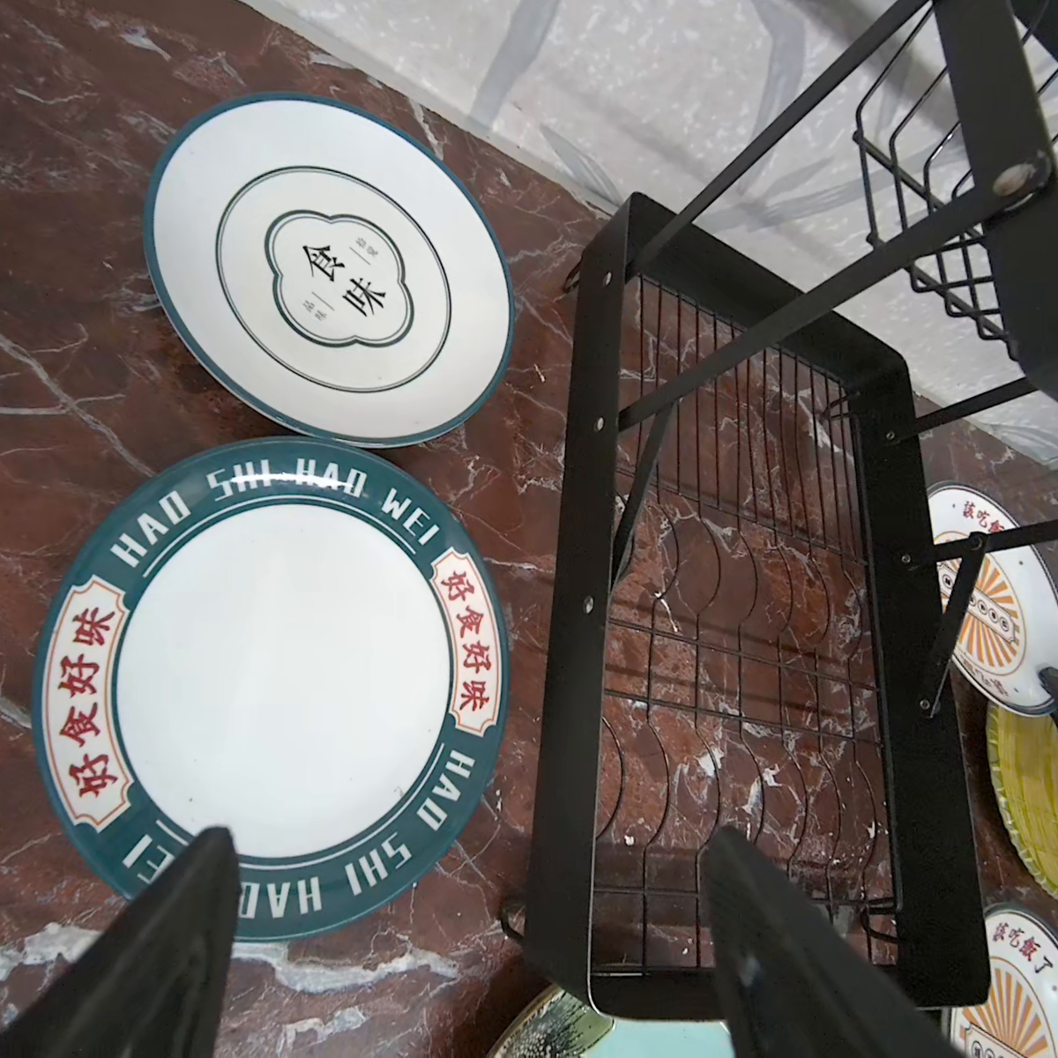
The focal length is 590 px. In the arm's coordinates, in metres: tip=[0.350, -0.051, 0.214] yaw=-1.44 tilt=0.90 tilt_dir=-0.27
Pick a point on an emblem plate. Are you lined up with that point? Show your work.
Emblem plate: at (342, 274)
Spot straight below the gripper: (280, 791)
Error right in the image ~ 0.005 m
Error up in the image ~ 0.256 m
Image right, in the arm's axes = (cos(yaw), sin(yaw)) = (cos(-1.44), sin(-1.44)) = (0.130, -0.991)
Image up, in the arm's axes = (-sin(yaw), cos(yaw)) = (0.991, 0.130)
Move = error right * image right + error up * image up = 0.005 * (0.130, -0.991) + 0.256 * (0.991, 0.130) = (0.254, 0.028) m
Goal = tip + move = (0.350, -0.051) + (0.254, 0.028) = (0.604, -0.023) m
Distance to move = sqrt(0.254**2 + 0.028**2) = 0.256 m
Lined up (within 0.02 m)? 0.256 >= 0.02, so no
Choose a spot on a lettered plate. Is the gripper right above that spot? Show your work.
Lettered plate: at (279, 659)
Spot straight below the gripper: (280, 791)
Error right in the image ~ -0.007 m
Error up in the image ~ 0.053 m
Image right, in the arm's axes = (cos(yaw), sin(yaw)) = (cos(-1.44), sin(-1.44)) = (0.130, -0.991)
Image up, in the arm's axes = (-sin(yaw), cos(yaw)) = (0.991, 0.130)
Move = error right * image right + error up * image up = -0.007 * (0.130, -0.991) + 0.053 * (0.991, 0.130) = (0.052, 0.014) m
Goal = tip + move = (0.350, -0.051) + (0.052, 0.014) = (0.402, -0.037) m
Distance to move = sqrt(0.052**2 + 0.014**2) = 0.054 m
Lined up (within 0.02 m)? 0.054 >= 0.02, so no
